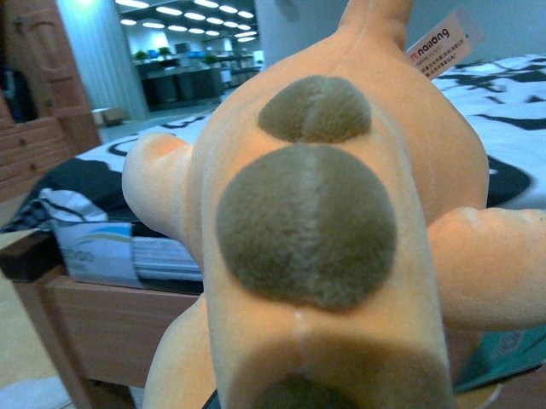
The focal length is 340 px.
**The surface at (500,328) nearer to the lens than the surface at (403,223)? True or false?**
False.

**Roughly how far is the orange-yellow plush toy at (341,213) from the surface at (459,197) in the actual scene in centimetres? Round it. Digits only.**
9

**Camera distance of the orange-yellow plush toy at (341,213) in centimetres? Round it. Digits only.**
5

**Tell me the distance from the viewpoint to the surface at (472,325). [centimetres] Round it. Digits only.**
10

**In the actual world, the surface at (500,328) is how far from the surface at (403,223) in centimetres? Round it. Digits only.**
7

**Check: the surface at (343,31) nearer than 8 cm to camera? True or false?**
False.

**I need to know: is the surface at (459,197) over 9 cm from the camera? True or false?**
True.

